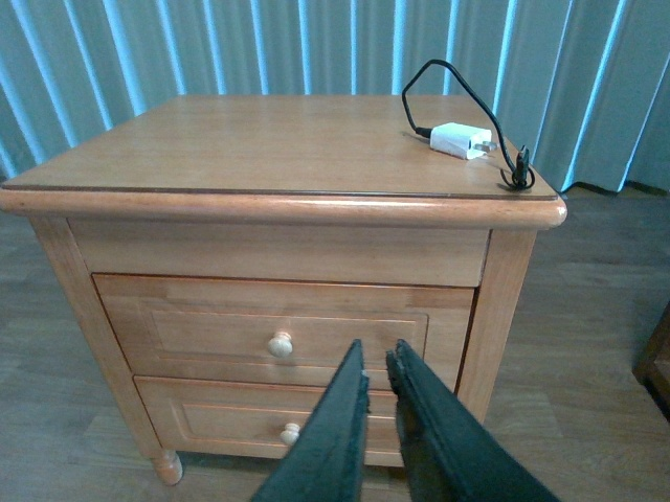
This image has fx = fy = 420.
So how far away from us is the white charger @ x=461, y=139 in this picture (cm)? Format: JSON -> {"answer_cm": 39.3}
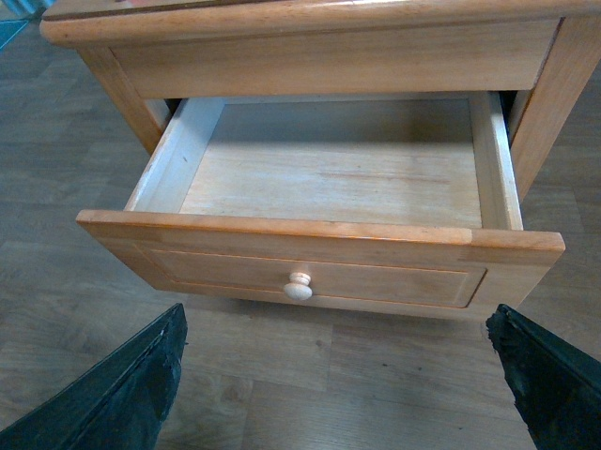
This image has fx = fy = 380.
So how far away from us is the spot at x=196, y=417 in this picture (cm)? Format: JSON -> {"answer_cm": 59.6}
